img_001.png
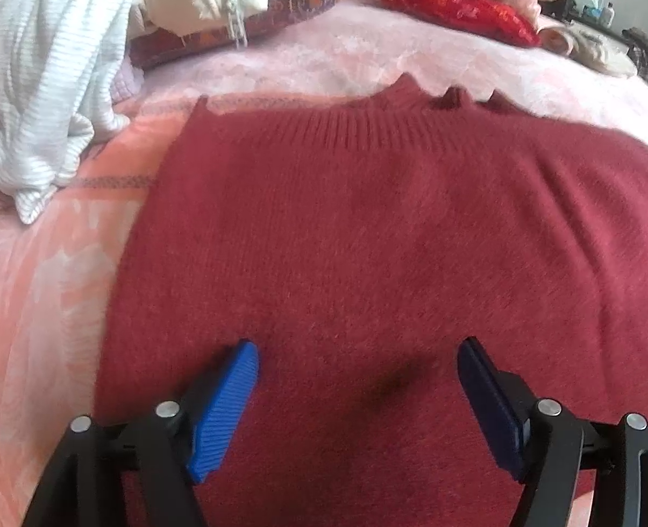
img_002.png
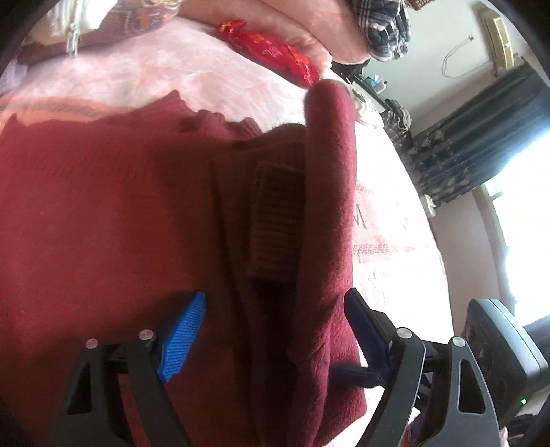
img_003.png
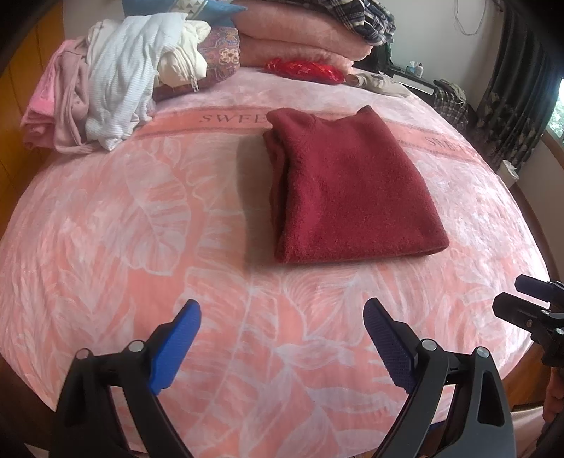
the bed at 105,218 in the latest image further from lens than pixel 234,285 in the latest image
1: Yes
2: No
1
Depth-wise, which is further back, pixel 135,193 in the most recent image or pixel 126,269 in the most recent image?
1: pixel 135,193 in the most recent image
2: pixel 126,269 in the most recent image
1
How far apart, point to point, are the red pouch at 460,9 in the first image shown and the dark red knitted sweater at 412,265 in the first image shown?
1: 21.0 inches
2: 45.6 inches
1
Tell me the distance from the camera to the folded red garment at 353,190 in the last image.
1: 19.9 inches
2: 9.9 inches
2
